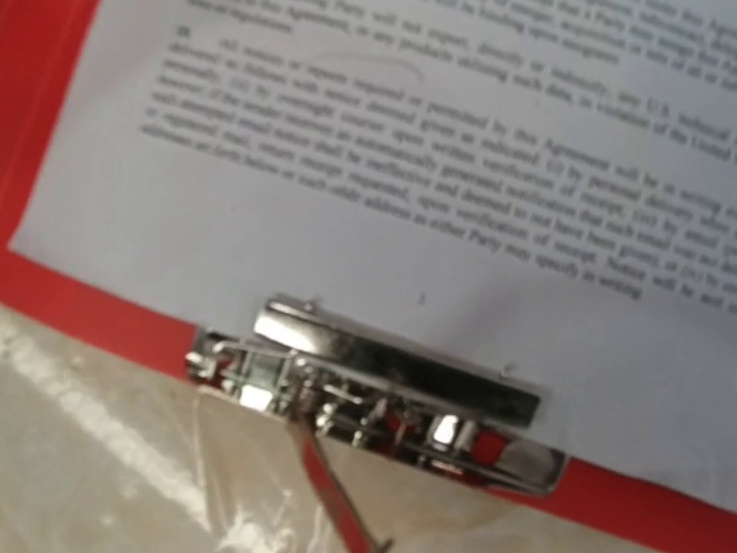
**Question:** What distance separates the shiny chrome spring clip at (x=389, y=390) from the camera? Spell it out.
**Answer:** sixteen centimetres

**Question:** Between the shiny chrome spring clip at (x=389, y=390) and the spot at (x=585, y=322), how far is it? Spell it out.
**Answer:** five centimetres

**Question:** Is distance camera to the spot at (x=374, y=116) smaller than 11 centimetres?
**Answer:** no

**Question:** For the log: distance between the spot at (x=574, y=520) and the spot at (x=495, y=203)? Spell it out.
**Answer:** eight centimetres

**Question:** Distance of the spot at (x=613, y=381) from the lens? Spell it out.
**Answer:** sixteen centimetres

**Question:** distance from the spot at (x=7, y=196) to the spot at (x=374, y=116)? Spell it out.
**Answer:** ten centimetres

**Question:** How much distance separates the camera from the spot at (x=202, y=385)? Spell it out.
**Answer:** sixteen centimetres

